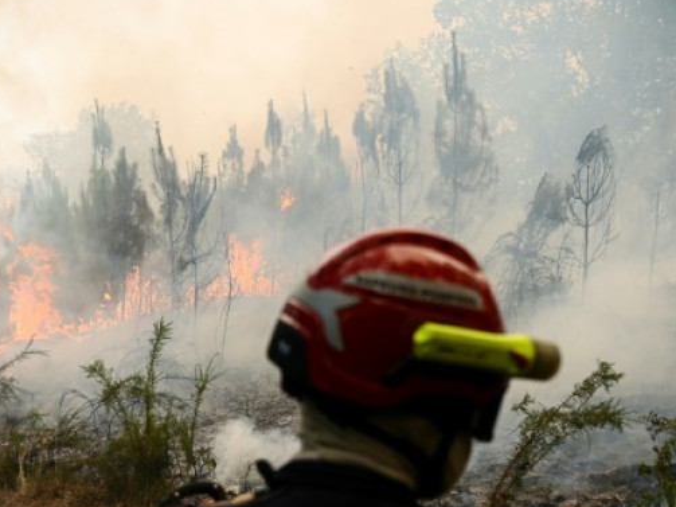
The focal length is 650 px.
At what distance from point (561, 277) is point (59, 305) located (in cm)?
1785

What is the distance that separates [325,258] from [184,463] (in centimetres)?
687

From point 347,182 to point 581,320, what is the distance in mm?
17536

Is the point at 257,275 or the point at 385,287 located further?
the point at 257,275

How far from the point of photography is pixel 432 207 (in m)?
36.1

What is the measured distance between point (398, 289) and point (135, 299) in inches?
1088

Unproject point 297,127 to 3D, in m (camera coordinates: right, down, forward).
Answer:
(-2.81, -8.90, 46.46)

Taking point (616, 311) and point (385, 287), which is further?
point (616, 311)

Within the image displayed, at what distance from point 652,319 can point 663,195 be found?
19.2 meters

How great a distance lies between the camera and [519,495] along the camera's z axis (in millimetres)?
8168

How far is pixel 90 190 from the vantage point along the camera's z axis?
2795 centimetres

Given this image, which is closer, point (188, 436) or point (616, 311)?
point (188, 436)

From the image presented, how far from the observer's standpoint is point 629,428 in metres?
10.5

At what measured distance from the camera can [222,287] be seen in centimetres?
2875

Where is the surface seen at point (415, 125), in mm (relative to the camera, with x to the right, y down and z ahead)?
(3941, -6401, 32961)

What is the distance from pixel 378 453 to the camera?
147cm

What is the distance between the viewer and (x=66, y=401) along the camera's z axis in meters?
13.6

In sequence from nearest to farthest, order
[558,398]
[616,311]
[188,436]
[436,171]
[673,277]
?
[188,436]
[558,398]
[616,311]
[673,277]
[436,171]

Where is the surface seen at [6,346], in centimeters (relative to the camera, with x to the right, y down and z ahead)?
(-1005, 282, 1988)

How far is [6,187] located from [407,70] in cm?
3246

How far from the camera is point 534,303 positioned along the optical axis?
20147 mm

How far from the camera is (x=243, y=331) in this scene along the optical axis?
68.3ft

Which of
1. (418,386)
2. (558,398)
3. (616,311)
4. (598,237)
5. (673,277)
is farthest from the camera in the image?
(598,237)
